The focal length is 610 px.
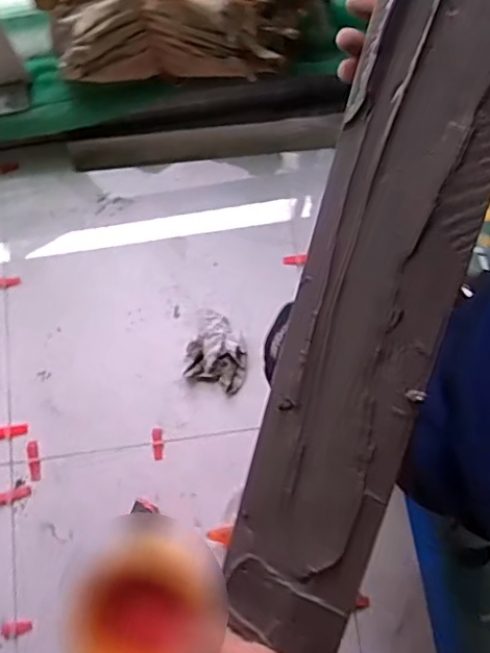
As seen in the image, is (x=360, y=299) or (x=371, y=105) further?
(x=360, y=299)

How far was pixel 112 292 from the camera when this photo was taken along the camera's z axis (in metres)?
1.547

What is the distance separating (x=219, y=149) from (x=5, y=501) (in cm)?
101.1

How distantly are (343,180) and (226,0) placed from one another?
33.50 inches

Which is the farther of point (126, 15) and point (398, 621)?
point (398, 621)

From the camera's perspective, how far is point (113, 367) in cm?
152.8

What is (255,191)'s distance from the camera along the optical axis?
108.68 inches

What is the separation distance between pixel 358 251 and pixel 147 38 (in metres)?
1.021

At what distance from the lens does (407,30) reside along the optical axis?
41.6cm

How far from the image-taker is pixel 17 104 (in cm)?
143.0

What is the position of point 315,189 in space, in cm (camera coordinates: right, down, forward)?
(32.9, -65.1, 277.1)

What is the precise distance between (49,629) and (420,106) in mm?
1437

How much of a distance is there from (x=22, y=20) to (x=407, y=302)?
4.551 feet

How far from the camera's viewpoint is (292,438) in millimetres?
557

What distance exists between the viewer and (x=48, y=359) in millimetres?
1546

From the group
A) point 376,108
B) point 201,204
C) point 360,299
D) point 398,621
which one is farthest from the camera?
point 201,204

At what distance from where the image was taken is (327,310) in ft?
1.668

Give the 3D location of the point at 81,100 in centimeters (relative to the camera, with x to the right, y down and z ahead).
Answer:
(-40.3, -55.9, 143.0)

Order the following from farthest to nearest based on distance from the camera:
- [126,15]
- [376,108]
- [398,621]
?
[398,621] > [126,15] > [376,108]

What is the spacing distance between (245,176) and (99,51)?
1412 mm

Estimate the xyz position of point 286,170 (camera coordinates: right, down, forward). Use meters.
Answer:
(0.186, -0.712, 2.664)

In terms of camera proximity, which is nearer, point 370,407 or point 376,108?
point 376,108

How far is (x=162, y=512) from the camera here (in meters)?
1.493
